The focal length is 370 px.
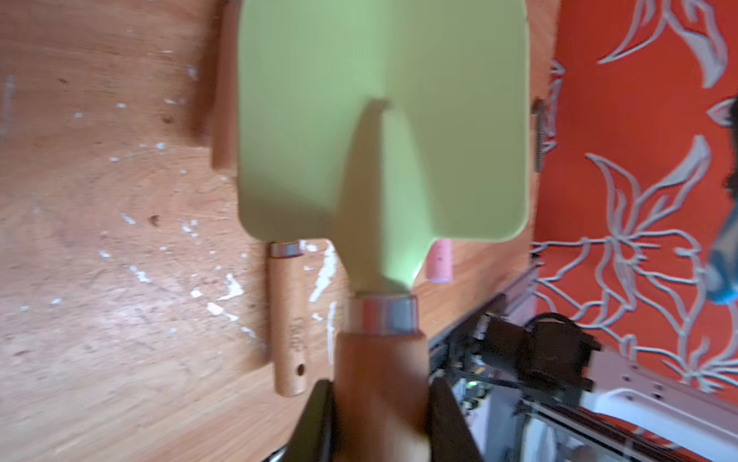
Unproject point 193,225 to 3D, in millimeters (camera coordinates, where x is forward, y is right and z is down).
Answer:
(202, -93, -4)

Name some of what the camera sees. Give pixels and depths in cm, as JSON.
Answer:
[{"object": "light green hand trowel", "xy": [384, 53], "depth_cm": 7.9}]

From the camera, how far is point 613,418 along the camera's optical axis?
480 mm

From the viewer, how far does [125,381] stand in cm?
19.3

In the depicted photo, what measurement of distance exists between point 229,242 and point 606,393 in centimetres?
46.4

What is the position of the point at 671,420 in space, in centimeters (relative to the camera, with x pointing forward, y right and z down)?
(42.7, 33.1, 19.1)

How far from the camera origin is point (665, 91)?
619mm

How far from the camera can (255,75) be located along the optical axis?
0.257 feet

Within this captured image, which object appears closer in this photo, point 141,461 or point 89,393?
point 89,393

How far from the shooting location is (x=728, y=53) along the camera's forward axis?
560mm

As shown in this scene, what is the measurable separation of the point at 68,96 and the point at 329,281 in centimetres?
19.3

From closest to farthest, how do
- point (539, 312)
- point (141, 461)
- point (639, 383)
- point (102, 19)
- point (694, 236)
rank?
1. point (102, 19)
2. point (141, 461)
3. point (639, 383)
4. point (694, 236)
5. point (539, 312)

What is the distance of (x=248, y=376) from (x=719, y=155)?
760 millimetres

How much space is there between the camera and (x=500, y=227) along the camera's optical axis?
0.09 meters

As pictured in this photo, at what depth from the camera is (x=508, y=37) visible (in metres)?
0.08

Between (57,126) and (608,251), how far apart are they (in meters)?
0.82

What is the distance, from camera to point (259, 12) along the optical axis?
7.6 centimetres

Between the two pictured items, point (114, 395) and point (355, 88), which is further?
point (114, 395)
